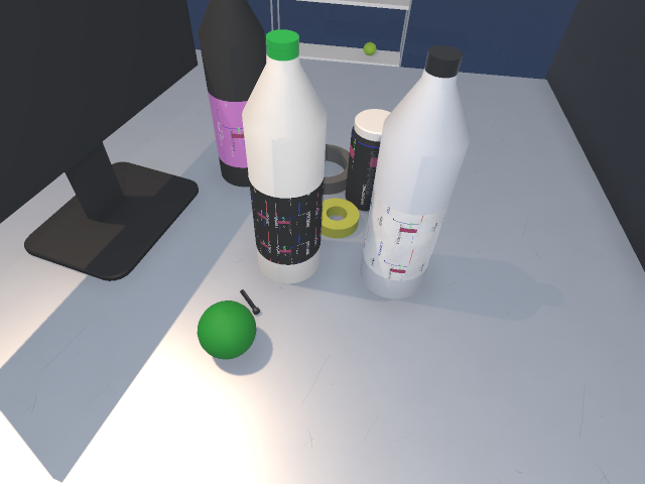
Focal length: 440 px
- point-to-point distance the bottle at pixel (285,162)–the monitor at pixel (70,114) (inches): 11
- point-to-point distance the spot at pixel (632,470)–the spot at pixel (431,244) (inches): 12
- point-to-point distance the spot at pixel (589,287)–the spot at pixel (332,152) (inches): 18
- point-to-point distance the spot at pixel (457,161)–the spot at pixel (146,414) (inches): 16
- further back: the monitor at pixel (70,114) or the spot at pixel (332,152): spot at pixel (332,152)
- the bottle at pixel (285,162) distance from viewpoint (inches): 17
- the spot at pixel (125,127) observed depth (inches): 33
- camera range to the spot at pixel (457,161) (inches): 17
